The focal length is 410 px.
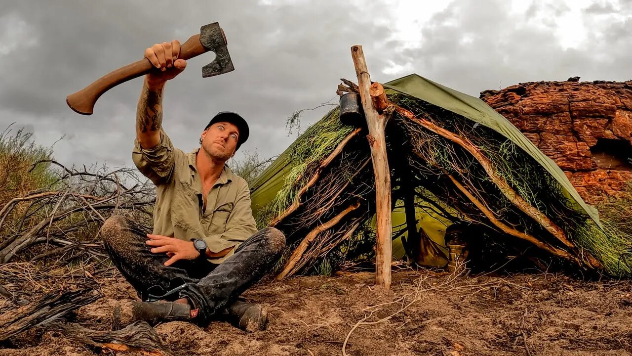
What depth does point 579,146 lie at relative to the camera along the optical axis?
26.8 feet

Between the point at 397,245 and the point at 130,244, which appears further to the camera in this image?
the point at 397,245

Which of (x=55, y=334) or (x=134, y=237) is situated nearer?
(x=55, y=334)

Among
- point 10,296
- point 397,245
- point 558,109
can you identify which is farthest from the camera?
point 558,109

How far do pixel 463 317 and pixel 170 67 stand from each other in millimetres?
2185

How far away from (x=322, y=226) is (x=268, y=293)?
800 mm

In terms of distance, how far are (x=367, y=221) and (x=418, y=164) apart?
1.16m

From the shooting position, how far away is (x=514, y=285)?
129 inches

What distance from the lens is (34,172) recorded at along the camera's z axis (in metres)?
5.88

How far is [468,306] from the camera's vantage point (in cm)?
276

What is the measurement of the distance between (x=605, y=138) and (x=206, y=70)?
874cm

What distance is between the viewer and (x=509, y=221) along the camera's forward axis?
143 inches

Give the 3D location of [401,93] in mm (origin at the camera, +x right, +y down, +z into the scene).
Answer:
(752, -744, 3645)

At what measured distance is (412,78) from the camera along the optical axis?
3.73 metres

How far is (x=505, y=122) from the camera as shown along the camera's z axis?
356 centimetres

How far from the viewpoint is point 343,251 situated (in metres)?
4.26

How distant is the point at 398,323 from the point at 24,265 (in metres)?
3.08

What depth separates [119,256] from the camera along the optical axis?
235cm

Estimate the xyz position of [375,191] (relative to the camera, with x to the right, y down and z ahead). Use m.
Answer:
(0.52, 0.12, 3.63)

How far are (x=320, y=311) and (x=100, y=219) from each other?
7.80ft

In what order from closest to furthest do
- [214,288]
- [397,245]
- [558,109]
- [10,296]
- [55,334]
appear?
[55,334]
[214,288]
[10,296]
[397,245]
[558,109]

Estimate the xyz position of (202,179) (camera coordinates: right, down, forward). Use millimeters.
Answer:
(-758, 12, 2746)

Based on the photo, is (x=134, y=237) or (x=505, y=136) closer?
(x=134, y=237)
